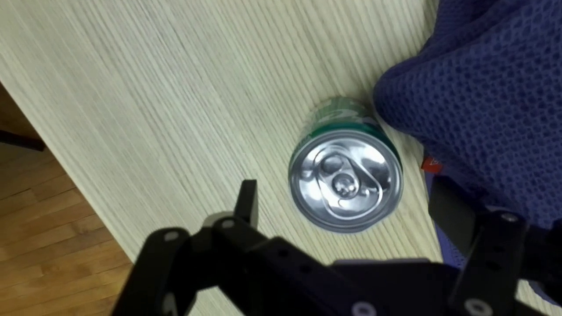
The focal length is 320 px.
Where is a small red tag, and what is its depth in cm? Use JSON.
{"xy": [432, 166], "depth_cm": 23.0}
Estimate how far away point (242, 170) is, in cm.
27.1
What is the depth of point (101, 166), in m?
0.287
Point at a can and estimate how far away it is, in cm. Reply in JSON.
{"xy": [346, 184], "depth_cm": 15.3}
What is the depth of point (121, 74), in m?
0.258
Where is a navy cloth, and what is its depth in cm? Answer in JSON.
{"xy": [469, 97], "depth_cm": 16.8}
